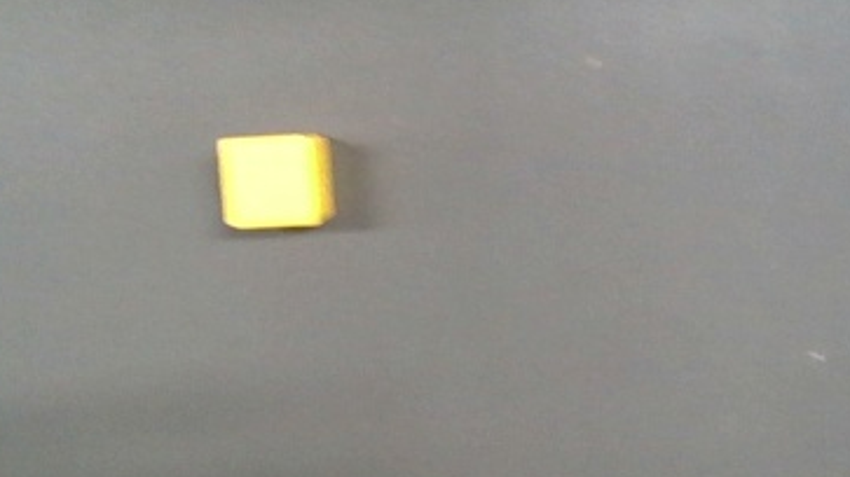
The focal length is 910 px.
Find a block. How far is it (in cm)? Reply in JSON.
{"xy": [272, 176], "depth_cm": 51.0}
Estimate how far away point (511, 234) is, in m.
0.562
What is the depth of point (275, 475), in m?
0.592
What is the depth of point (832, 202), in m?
0.557
